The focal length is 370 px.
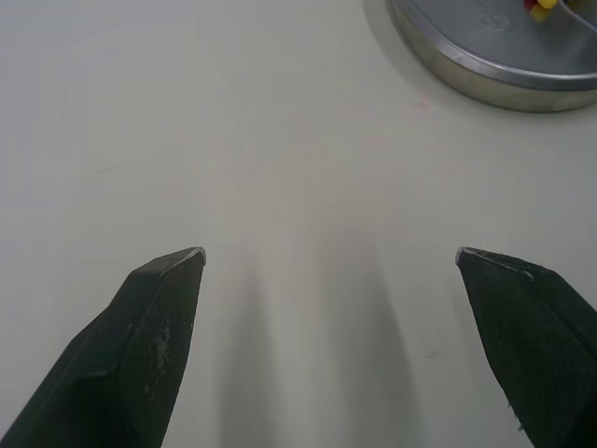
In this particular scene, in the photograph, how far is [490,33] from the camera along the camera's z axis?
0.634 ft

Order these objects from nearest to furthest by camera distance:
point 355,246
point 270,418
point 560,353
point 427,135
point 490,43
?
point 560,353
point 270,418
point 355,246
point 427,135
point 490,43

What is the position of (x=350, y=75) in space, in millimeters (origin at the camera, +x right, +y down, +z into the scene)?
(24, -75, 184)

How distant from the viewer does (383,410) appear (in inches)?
4.63

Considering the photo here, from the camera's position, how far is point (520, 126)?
0.166 metres

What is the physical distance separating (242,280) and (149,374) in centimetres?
7.6

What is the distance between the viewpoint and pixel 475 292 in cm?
9.2

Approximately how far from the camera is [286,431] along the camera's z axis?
11.6 centimetres

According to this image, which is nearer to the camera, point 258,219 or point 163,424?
point 163,424

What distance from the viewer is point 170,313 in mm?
73

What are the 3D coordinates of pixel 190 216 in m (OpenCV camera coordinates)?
(-0.046, -0.004, 0.152)

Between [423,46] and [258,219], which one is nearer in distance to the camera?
[258,219]

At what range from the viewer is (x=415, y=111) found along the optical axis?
17.2 cm

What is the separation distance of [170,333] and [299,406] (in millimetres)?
65

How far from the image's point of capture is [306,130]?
6.66 inches

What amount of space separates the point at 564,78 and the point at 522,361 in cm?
13.6

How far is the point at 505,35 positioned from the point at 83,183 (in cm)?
22.2

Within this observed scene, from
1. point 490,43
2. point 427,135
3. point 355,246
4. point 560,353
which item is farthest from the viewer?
point 490,43

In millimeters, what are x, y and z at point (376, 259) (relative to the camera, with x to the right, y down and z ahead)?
(28, 13, 140)

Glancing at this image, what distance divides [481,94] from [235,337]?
151 mm

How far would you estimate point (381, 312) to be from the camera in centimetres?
13.2

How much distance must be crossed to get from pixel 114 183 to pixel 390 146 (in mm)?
124

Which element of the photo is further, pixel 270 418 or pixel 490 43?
pixel 490 43
